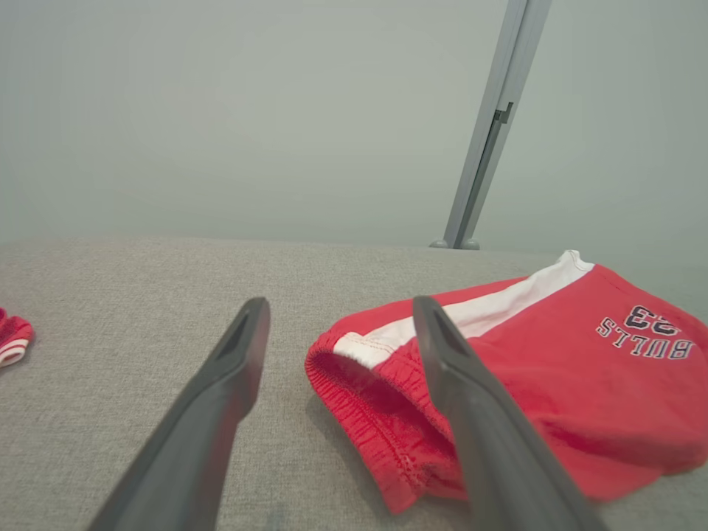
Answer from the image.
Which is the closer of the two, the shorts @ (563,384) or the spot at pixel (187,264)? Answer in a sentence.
Between the shorts @ (563,384) and the spot at pixel (187,264), the lens is nearest to the shorts @ (563,384).
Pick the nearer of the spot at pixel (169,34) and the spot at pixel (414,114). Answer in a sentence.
Looking at the spot at pixel (169,34) and the spot at pixel (414,114), the camera sits closer to the spot at pixel (169,34).
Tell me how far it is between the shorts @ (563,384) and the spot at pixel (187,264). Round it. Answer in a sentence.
The straight-line distance between the shorts @ (563,384) and the spot at pixel (187,264) is 31 cm.
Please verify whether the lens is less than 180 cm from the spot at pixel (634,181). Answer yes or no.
Yes.
